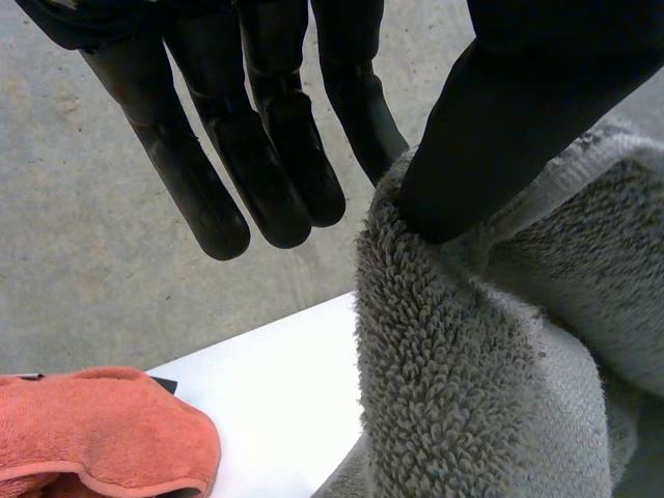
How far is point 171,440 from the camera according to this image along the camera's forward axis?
1.098 feet

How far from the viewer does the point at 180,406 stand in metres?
0.381

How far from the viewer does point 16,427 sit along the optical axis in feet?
0.893

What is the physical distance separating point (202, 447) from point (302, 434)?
0.087 metres

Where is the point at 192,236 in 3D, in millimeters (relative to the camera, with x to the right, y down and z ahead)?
(-226, -27, 653)

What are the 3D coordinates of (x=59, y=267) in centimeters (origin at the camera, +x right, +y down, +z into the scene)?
(-39.7, 2.1, 58.6)

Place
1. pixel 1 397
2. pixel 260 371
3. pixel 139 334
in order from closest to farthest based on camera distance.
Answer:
pixel 1 397, pixel 260 371, pixel 139 334

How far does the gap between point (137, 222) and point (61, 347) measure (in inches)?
8.39

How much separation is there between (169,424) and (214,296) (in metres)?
0.340

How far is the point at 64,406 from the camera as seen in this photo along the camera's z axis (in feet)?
1.017

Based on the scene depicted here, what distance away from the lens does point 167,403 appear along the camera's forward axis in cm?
37.6

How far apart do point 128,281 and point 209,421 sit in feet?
1.097

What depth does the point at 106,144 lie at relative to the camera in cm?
59.5

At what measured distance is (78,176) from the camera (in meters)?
0.585

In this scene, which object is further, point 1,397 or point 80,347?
point 80,347

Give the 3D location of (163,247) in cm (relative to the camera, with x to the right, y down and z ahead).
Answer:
(-26.7, -0.8, 63.8)

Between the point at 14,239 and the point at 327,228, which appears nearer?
the point at 14,239

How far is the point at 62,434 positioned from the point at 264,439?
6.44 inches

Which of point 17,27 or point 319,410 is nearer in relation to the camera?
point 319,410

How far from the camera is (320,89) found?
715mm

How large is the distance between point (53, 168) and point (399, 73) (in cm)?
60.3

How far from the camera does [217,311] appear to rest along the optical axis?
0.680 metres

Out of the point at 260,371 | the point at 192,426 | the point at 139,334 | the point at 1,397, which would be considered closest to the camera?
the point at 1,397
